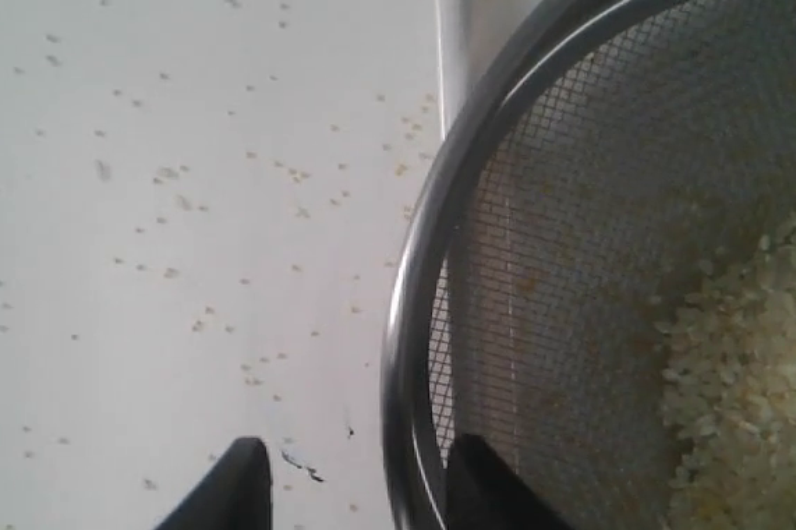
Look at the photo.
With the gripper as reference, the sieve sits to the right.
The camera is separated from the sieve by 179 mm.
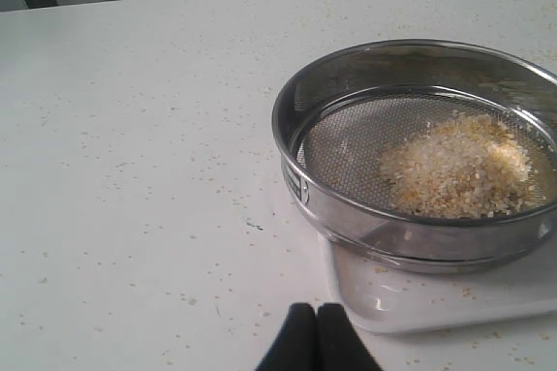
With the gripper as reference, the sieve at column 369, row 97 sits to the right.
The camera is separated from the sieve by 398 mm.
